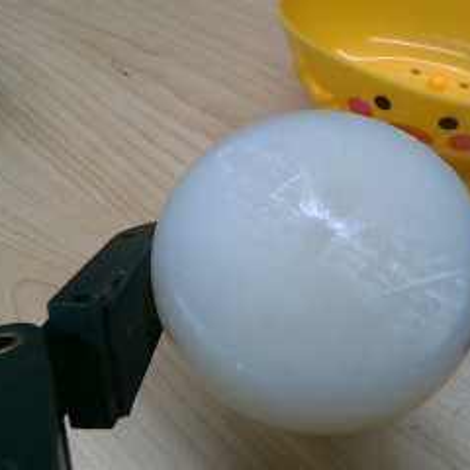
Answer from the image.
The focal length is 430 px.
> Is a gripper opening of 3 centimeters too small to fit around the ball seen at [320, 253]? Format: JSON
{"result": true}
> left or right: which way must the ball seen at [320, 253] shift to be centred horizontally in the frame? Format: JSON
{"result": "left"}
